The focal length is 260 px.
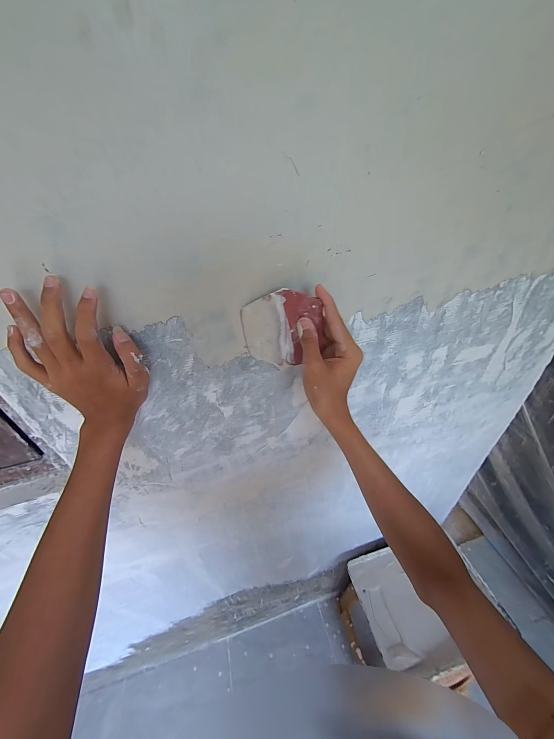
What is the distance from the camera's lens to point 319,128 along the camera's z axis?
9.04 inches

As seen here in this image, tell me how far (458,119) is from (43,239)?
1.317ft

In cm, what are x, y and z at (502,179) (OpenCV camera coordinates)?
(25.6, -21.6, 29.3)

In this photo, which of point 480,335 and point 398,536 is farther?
point 480,335

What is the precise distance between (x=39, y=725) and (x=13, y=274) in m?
0.327

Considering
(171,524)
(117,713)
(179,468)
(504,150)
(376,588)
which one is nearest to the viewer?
(504,150)

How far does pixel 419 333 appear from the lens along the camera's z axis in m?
0.396

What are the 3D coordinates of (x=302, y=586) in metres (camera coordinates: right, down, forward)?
(0.095, 0.796, 0.949)

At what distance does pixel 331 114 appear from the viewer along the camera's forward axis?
226mm

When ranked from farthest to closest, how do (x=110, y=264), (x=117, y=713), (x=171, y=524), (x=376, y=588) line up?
(x=117, y=713) → (x=376, y=588) → (x=171, y=524) → (x=110, y=264)

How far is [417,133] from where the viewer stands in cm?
25.1

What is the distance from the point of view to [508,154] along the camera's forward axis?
0.280 metres

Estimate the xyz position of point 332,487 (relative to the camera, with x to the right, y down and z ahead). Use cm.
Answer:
(12.3, 25.9, 56.9)

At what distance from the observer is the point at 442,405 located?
0.513m

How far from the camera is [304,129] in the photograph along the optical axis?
8.92 inches

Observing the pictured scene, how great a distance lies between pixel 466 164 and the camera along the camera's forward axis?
10.97 inches

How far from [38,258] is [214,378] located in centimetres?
20.3

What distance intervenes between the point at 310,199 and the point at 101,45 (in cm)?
18.0

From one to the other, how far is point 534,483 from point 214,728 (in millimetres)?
1328

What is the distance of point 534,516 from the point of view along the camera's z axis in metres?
0.857

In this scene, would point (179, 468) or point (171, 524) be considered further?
point (171, 524)

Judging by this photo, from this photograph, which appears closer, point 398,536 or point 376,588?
point 398,536

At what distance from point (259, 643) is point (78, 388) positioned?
1313mm
